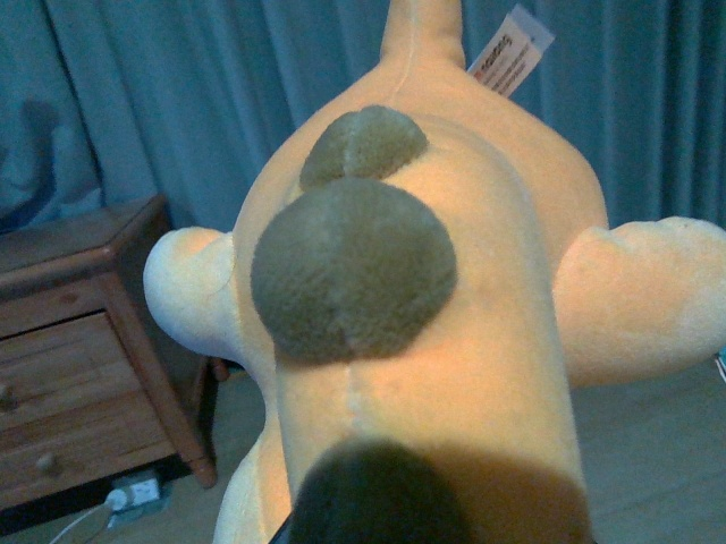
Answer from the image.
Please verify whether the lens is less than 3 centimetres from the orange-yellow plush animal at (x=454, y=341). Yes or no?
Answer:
No.
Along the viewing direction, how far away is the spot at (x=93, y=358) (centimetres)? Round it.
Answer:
65
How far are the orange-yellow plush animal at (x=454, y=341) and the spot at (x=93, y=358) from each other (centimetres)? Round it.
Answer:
71
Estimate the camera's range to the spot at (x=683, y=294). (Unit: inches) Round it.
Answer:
4
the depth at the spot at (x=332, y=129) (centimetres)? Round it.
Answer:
8
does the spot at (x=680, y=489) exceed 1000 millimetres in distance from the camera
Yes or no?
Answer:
No.
